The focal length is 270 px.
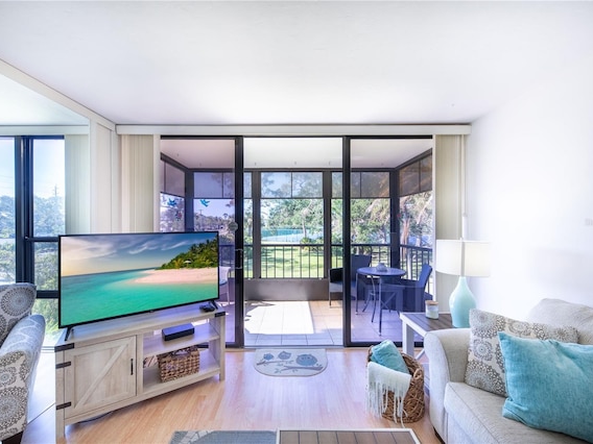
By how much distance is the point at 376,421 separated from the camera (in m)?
1.92

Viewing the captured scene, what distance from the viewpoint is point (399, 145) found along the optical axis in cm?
328

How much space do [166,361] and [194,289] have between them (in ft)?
1.97

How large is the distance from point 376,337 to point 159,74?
3343 millimetres

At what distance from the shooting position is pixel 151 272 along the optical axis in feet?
7.06

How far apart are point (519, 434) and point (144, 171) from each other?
3.46 metres

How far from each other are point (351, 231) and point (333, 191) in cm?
193

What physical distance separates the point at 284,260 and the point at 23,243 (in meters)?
3.49

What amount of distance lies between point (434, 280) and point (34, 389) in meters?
3.88

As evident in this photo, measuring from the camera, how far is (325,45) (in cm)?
156

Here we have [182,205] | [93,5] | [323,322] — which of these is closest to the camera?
[93,5]

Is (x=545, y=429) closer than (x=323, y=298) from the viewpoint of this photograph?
Yes

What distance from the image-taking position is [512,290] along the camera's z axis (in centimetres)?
235

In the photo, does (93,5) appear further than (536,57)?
No

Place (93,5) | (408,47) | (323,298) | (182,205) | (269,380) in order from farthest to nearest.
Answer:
(323,298), (182,205), (269,380), (408,47), (93,5)

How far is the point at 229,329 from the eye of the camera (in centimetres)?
302

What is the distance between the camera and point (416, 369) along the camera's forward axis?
211 centimetres

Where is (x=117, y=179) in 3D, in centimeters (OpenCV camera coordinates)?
(-194, -46, 283)

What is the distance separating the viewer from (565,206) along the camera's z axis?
1894mm

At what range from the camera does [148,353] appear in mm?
2034

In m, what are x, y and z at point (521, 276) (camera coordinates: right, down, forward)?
(1.84, 0.45, 2.26)

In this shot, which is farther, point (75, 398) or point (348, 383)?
point (348, 383)

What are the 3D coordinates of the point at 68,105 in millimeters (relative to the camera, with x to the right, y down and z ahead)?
(-1948, -993, 2213)
